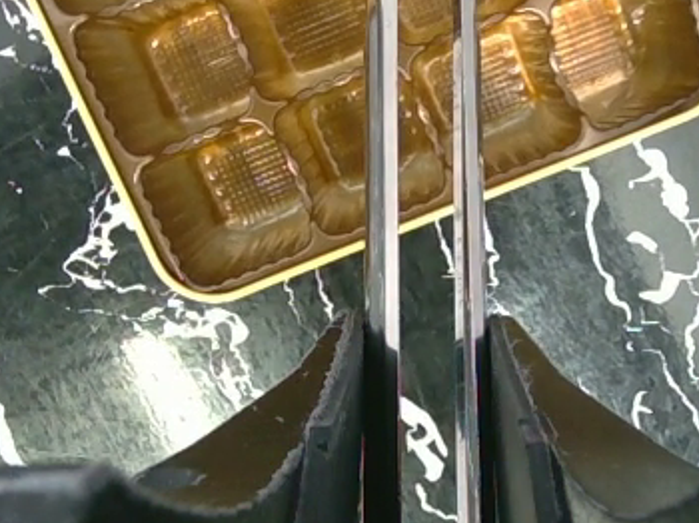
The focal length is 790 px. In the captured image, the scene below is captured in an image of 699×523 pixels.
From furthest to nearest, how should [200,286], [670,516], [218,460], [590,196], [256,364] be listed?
[256,364] > [590,196] > [200,286] > [218,460] > [670,516]

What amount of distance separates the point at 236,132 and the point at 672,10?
0.489 feet

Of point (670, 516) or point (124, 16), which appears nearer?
point (670, 516)

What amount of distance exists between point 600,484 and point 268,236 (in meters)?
0.220

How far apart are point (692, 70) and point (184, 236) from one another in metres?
0.168

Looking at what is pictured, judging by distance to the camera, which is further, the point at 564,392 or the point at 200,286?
the point at 200,286

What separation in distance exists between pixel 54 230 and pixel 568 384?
23.8cm

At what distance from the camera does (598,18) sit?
25.7cm

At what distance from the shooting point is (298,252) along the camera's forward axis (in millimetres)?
244

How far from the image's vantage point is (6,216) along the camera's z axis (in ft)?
0.974

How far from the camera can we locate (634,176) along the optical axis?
27.7cm

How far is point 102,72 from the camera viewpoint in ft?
0.779

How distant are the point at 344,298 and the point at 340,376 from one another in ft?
0.601

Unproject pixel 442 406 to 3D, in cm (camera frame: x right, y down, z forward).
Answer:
(3.6, 5.6, 30.2)

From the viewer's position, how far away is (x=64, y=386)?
31.0cm

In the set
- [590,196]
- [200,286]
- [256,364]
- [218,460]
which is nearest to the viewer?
[218,460]

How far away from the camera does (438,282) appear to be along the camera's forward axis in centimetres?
29.1

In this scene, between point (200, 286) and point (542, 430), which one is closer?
point (542, 430)

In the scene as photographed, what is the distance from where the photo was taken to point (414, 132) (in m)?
0.250

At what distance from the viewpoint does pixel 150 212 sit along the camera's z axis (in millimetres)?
238

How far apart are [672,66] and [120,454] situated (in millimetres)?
247

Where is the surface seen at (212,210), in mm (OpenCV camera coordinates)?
(-47, -18, 282)

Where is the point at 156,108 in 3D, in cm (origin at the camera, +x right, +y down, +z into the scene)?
(-6.3, -5.1, 26.5)
